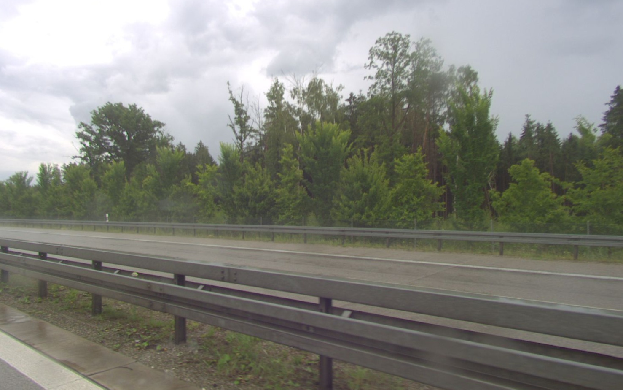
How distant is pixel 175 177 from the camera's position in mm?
31662

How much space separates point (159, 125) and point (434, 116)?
46.8 m

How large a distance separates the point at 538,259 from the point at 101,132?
242 ft

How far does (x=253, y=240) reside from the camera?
2065cm

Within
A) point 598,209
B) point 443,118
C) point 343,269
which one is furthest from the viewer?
point 443,118

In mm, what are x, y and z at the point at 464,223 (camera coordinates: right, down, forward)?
(6435, 1171, 18580)

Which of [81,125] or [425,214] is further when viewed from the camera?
[81,125]

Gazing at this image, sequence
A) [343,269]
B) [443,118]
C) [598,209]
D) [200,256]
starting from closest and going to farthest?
[343,269], [200,256], [598,209], [443,118]

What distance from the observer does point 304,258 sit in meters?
13.7

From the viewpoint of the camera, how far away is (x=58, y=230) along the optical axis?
3284 centimetres

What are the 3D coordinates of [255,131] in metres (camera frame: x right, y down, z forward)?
(-7.51, -8.23, 55.91)

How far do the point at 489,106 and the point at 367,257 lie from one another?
8452 mm

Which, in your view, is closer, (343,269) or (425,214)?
(343,269)

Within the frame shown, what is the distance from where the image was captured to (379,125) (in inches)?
1747

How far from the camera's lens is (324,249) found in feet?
53.6

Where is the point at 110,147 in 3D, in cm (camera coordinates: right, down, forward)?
(-3538, -812, 7102)

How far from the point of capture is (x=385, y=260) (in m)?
13.1

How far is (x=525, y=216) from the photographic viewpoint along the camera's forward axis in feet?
56.2

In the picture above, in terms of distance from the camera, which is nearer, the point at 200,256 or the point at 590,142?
the point at 200,256

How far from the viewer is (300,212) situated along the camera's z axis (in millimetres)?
23858

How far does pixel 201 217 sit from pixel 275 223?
7.11m

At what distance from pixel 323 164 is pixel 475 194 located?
7.58m

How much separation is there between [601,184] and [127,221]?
3035 cm
